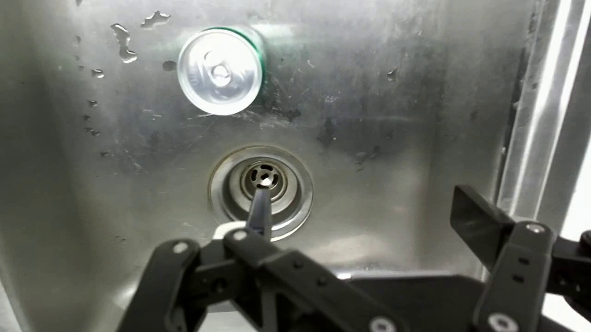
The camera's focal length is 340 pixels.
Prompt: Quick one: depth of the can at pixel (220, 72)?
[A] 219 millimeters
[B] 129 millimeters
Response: A

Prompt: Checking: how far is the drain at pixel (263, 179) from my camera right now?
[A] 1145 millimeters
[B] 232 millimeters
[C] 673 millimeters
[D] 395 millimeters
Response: D

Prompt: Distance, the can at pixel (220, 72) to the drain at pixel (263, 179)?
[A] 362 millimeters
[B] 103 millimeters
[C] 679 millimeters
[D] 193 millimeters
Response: D

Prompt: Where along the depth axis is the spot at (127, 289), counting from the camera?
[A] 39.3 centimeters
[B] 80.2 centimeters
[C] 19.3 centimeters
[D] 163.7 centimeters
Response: A

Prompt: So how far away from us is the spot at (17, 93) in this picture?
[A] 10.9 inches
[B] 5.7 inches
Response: A

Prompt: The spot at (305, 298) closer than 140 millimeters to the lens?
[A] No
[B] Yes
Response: B

